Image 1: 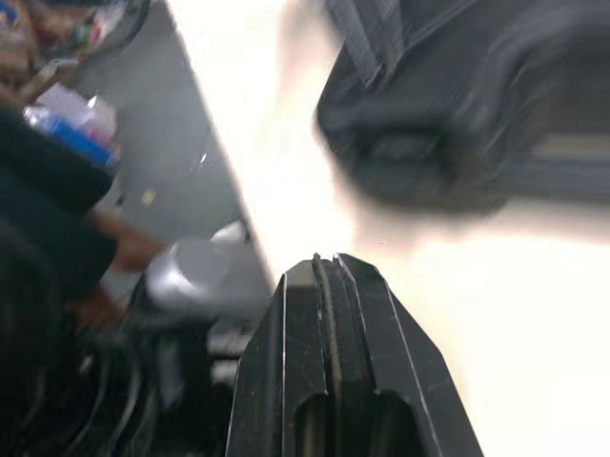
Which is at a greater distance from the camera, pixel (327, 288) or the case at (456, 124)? the case at (456, 124)
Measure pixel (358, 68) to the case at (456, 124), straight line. 1.7 inches
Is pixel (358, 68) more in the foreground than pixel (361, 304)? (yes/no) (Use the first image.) no
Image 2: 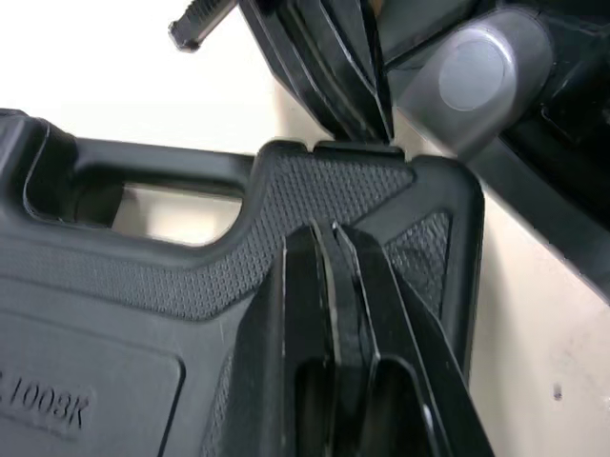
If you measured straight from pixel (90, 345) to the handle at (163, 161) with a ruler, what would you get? 2.8 inches
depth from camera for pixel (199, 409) 3.7 inches
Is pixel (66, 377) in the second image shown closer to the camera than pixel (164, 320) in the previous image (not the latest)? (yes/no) yes
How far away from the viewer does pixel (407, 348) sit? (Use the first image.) 2.4 inches
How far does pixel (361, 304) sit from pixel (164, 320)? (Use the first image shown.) 12.4 inches
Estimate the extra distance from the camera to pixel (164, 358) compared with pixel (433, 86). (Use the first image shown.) 7.4 inches
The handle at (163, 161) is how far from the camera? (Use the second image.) 5.7 inches
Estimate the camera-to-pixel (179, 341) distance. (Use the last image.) 4.0 inches
